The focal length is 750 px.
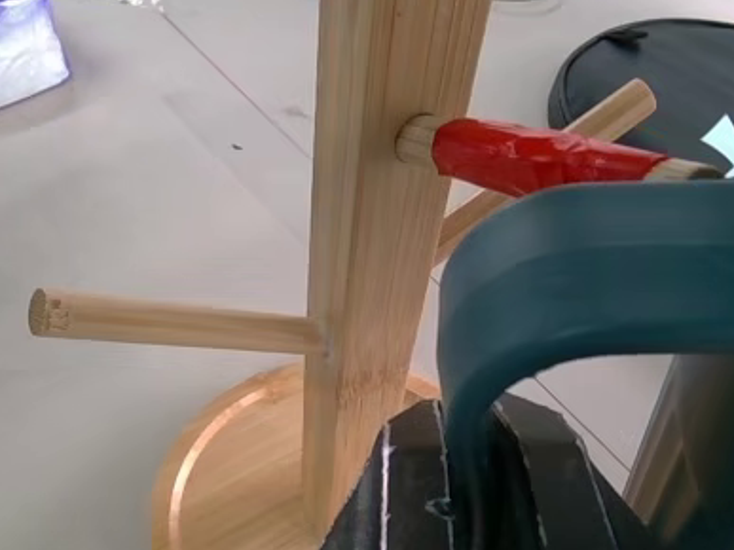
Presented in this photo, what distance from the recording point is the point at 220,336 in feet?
0.540

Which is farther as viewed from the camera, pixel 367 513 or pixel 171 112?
pixel 171 112

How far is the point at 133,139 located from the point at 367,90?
28.8 cm

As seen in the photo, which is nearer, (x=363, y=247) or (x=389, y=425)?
(x=389, y=425)

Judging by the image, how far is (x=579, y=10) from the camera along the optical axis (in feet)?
1.785

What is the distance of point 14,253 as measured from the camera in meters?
0.329

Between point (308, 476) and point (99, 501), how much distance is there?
86 millimetres

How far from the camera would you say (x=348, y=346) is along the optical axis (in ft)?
0.561

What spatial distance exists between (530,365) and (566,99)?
0.384m

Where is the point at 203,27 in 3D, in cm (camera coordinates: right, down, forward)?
(-9.8, -14.8, 46.6)

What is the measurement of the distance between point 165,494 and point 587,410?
0.562 feet

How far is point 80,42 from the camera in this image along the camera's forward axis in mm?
437

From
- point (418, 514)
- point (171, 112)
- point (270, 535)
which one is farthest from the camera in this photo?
point (171, 112)

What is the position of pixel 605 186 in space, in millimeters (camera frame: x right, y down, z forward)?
(22, -8, 69)

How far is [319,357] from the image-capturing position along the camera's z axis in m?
0.181

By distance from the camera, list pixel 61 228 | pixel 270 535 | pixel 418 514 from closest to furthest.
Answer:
pixel 418 514
pixel 270 535
pixel 61 228

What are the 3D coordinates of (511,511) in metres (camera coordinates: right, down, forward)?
(0.014, 0.023, 0.071)

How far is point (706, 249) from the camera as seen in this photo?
0.210 ft

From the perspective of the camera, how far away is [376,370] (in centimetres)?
18.1

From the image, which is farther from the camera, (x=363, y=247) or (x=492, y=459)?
(x=363, y=247)

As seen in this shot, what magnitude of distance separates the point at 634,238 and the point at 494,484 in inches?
1.15

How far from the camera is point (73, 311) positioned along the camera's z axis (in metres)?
0.142

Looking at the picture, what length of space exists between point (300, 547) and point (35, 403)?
0.116 m
